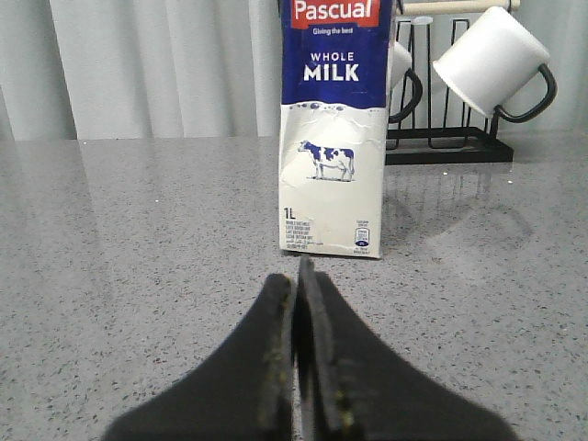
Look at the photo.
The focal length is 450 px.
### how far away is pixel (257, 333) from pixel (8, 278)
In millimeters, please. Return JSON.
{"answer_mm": 316}

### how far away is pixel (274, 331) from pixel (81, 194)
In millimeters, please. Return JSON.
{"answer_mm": 465}

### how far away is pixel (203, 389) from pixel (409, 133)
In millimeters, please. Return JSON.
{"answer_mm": 605}

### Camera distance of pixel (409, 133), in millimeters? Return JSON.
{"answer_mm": 631}

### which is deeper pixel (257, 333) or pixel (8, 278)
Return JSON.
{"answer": "pixel (8, 278)"}

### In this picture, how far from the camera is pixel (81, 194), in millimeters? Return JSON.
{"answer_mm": 489}

